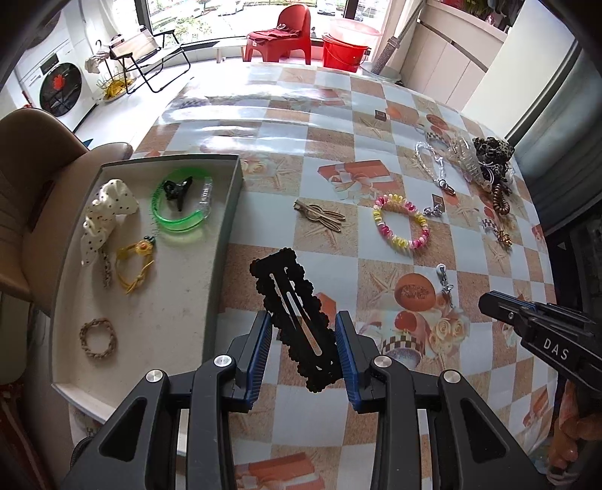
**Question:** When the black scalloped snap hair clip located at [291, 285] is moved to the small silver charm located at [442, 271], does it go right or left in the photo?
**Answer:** right

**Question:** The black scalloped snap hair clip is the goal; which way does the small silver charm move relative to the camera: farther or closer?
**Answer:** closer

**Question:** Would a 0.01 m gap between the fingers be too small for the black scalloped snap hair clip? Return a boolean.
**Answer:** true

